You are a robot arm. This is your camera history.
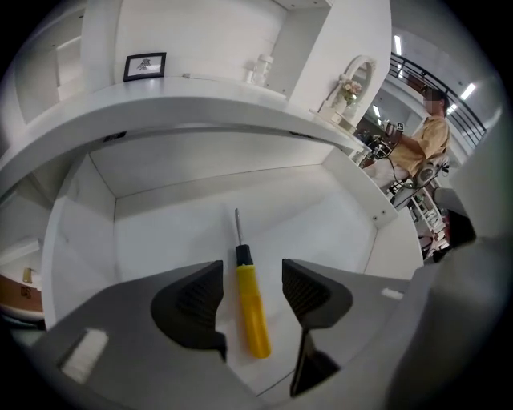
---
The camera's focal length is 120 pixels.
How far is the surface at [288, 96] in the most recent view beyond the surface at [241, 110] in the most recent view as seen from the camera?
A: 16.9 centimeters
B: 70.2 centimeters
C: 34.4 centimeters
C

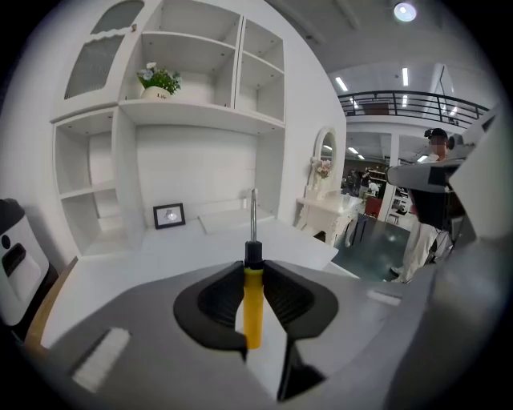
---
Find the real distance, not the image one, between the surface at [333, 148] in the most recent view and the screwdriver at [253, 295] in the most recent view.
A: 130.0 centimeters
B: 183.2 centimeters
B

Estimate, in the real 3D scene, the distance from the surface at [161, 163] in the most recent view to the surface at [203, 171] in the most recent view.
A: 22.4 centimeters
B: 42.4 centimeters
A

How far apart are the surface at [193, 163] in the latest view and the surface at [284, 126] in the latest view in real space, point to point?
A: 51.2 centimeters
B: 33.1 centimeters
A

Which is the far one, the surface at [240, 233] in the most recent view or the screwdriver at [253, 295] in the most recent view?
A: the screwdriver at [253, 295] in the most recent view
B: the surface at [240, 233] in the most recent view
B

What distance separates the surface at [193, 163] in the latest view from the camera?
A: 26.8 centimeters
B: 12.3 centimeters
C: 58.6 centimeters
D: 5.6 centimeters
C

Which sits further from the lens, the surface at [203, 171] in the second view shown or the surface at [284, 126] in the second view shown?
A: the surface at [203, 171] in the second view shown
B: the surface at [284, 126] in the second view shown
A

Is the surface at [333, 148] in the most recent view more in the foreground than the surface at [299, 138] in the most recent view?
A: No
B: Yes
A

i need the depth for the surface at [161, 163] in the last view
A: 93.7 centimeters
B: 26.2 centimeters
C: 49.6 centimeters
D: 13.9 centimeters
C

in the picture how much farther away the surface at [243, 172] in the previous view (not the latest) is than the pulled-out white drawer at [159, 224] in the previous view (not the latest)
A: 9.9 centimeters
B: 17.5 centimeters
A

